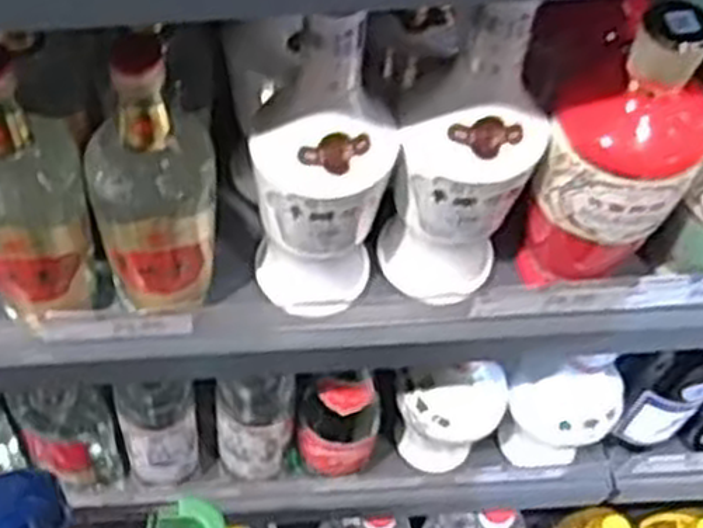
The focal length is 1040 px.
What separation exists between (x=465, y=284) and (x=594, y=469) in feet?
1.275

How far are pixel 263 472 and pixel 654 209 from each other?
476 mm

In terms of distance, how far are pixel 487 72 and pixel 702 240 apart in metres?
0.211

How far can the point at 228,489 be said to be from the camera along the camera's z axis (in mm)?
983

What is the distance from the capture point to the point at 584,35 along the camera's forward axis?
0.653 m

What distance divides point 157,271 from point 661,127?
302 millimetres

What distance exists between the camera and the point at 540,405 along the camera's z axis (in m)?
0.938

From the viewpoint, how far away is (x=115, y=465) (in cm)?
98.6

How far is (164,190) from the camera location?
594 millimetres

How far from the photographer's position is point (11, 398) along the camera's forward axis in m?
0.885

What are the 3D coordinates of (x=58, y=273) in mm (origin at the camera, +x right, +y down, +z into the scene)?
(-182, 6, 630)

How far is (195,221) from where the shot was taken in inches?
25.00

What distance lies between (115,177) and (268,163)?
0.089 metres

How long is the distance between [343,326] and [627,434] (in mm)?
412

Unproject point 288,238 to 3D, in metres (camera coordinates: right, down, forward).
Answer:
(-0.040, -0.016, 0.648)

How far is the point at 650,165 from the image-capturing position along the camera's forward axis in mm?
606

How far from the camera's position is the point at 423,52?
66.2 cm

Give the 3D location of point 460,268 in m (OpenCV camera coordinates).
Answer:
(0.070, 0.003, 0.719)
